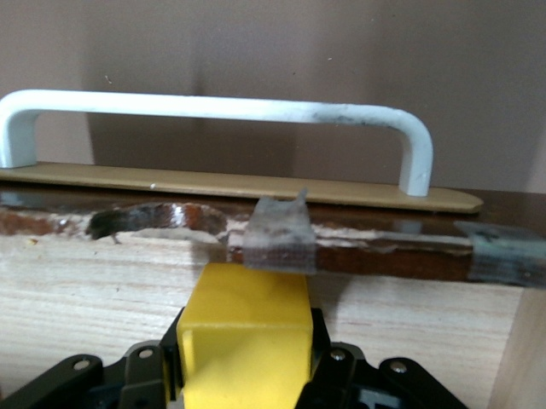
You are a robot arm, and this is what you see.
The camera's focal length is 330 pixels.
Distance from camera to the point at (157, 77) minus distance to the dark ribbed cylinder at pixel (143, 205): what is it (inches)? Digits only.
dark ribbed cylinder not found

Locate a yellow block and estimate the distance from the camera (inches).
(247, 342), 4.6 inches

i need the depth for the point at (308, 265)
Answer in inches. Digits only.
3.5

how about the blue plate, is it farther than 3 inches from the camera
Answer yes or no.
not in this picture

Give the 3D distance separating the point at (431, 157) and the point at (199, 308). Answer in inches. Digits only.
3.9

